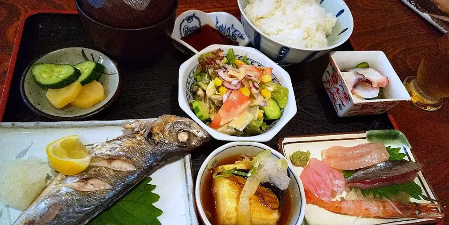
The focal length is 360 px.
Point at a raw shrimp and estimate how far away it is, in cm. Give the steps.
Pixel: (376, 207)
Edges: (306, 202), (443, 214)
Apparent size = sqrt((443 - 306)**2 + (214 - 202)**2) = 138 px
True size ~ 13.2 cm
Distance from the camera = focal length * true size / apparent size = 360 * 13.2 / 138 = 34.4 cm
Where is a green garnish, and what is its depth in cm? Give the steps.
Pixel: (395, 191)
Edges: (354, 191), (436, 200)
Apparent size = sqrt((436 - 354)**2 + (200 - 191)**2) = 82 px
True size ~ 8.3 cm
Distance from the camera = focal length * true size / apparent size = 360 * 8.3 / 82 = 36.4 cm
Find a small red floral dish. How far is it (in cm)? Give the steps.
Pixel: (344, 91)
Edges: (323, 74), (409, 97)
Apparent size = sqrt((409 - 323)**2 + (97 - 74)**2) = 89 px
True size ~ 10.1 cm
Distance from the camera = focal length * true size / apparent size = 360 * 10.1 / 89 = 40.9 cm
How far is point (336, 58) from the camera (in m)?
0.42
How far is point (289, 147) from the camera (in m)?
0.38
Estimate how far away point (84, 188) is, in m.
0.30
